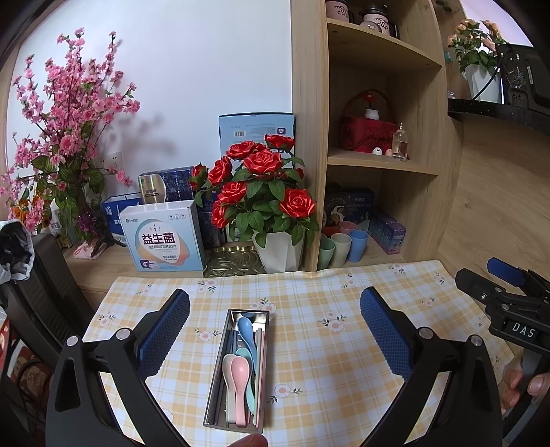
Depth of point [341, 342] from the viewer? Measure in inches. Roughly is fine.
about 16 inches

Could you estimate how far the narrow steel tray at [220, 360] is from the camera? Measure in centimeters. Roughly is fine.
about 34 centimeters

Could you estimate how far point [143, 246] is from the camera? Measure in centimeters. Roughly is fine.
about 62 centimeters

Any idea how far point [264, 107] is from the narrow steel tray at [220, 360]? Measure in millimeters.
about 827 millimeters

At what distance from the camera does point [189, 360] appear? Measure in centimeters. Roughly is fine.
about 37 centimeters

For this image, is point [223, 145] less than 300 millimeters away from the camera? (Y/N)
N

